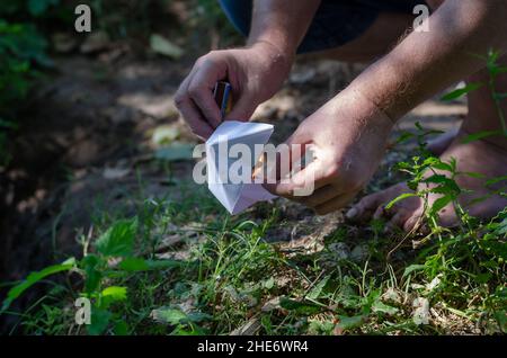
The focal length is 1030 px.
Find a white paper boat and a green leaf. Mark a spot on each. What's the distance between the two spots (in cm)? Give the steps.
White paper boat: pixel (223, 159), depth ≈ 98.5 cm
Green leaf: pixel (147, 265), depth ≈ 100.4 cm
Difference across the image ≈ 12.7 cm
Depth difference = 100.4 - 98.5 = 1.9 cm
Straight-line distance = √(difference across the image² + depth difference²) = √(12.7² + 1.9²) = 12.8 cm
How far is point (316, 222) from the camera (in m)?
1.160
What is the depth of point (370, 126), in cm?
95.6
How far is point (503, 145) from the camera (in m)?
1.142
